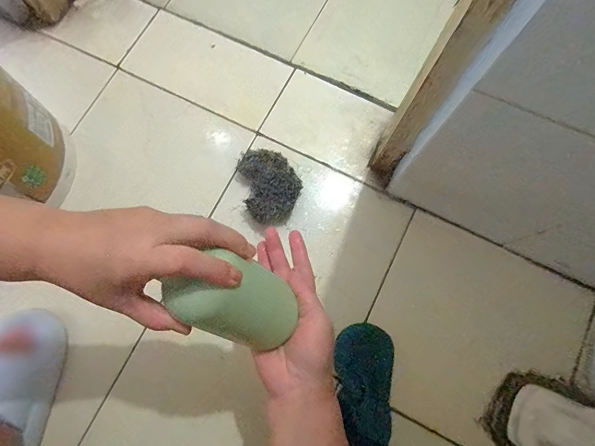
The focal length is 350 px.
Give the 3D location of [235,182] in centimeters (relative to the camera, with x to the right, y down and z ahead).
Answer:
(-10.6, -6.9, 58.8)

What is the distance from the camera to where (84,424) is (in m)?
0.500

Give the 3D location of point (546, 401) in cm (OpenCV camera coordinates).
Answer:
(32.8, 23.6, 48.6)

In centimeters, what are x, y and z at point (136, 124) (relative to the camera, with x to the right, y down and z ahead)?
(-29.0, -17.6, 60.8)

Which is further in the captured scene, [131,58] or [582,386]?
[131,58]

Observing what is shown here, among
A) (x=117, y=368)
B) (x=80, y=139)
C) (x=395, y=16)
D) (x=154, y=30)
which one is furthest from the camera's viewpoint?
(x=395, y=16)

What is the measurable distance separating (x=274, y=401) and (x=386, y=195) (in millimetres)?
398

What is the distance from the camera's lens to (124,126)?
1.994 feet

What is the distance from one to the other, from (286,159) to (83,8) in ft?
1.716

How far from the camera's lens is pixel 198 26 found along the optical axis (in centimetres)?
67.2

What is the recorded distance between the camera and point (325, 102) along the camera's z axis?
2.116 ft

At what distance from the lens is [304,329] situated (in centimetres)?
31.5

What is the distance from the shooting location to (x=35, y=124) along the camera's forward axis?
48.6cm

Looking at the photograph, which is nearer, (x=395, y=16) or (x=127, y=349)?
(x=127, y=349)

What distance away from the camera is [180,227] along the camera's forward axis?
0.245 meters

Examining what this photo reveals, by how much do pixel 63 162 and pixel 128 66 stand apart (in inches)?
8.94

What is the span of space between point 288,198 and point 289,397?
320 millimetres

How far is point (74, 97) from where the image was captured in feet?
2.014

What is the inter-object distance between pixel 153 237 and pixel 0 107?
35.6 cm

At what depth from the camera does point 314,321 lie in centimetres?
31.7

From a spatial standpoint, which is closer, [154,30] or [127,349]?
[127,349]

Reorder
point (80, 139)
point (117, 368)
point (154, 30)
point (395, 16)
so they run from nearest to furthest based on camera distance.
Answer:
point (117, 368) < point (80, 139) < point (154, 30) < point (395, 16)

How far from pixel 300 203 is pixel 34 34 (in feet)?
2.025
